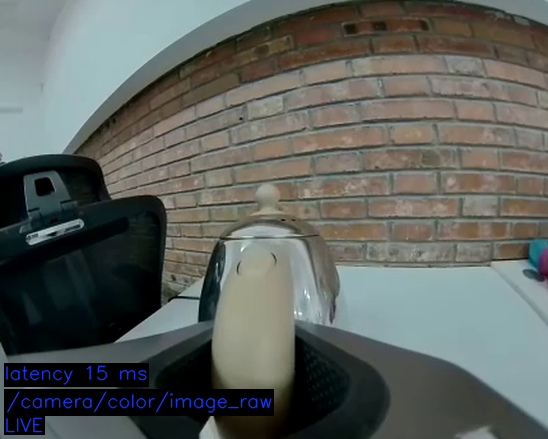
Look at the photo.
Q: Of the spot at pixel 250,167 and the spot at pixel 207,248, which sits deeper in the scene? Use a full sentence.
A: As for the spot at pixel 250,167 and the spot at pixel 207,248, the farther away is the spot at pixel 207,248.
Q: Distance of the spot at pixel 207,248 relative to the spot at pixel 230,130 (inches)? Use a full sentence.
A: Measured in 3D, the distance from the spot at pixel 230,130 to the spot at pixel 207,248 is 16.9 inches.
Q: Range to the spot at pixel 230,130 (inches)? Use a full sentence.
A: From the look of it, the spot at pixel 230,130 is 22.1 inches from the camera.
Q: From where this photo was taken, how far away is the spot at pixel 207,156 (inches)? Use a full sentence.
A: From the lens, the spot at pixel 207,156 is about 24.0 inches away.
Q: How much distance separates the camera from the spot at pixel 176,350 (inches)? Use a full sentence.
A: The spot at pixel 176,350 lies at roughly 2.5 inches from the camera.
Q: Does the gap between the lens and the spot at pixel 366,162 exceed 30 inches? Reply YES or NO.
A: NO.
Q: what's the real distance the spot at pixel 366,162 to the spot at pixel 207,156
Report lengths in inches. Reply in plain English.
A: Straight-line distance, the spot at pixel 366,162 to the spot at pixel 207,156: 19.1 inches.
